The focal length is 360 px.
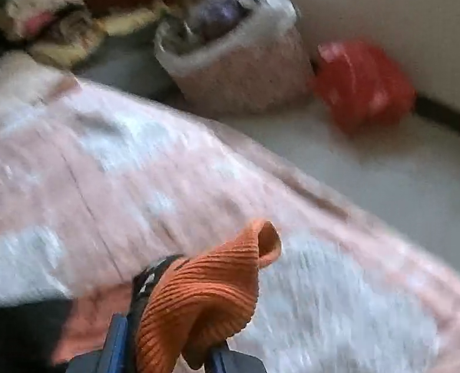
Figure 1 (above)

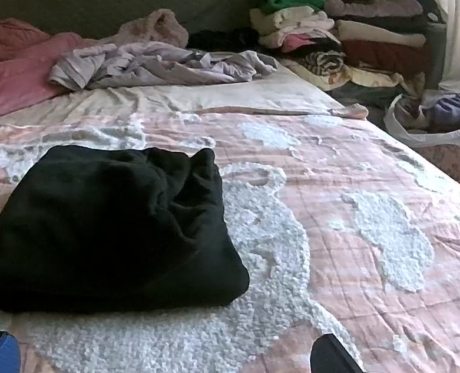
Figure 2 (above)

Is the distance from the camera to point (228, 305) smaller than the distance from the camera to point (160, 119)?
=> yep
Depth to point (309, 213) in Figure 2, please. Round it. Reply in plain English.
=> It's about 15 inches away.
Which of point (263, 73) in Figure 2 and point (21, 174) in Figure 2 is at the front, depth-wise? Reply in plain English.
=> Point (21, 174) in Figure 2.
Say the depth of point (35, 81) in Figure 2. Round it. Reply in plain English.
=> Depth: 38 inches.
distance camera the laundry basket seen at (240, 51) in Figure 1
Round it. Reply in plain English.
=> The depth is 48 inches.
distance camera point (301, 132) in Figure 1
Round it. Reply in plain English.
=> Depth: 49 inches.
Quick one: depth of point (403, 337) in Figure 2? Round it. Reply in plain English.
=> 9 inches.
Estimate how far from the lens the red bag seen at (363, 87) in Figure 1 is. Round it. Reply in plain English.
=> About 43 inches from the camera.
